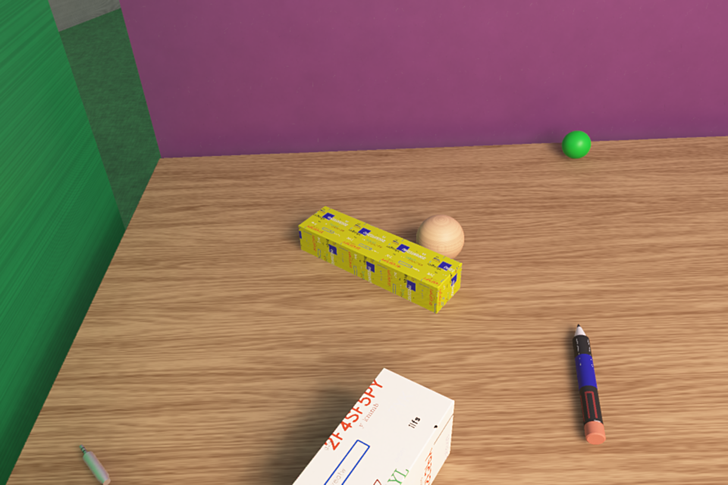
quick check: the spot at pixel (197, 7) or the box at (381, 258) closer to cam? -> box at (381, 258)
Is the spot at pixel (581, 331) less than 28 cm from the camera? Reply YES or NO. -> NO
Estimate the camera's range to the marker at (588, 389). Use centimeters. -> 55.1
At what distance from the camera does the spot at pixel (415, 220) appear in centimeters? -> 78.7
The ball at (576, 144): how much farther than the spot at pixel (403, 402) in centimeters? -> 38.6
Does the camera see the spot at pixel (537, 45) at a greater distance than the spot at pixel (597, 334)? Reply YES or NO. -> YES
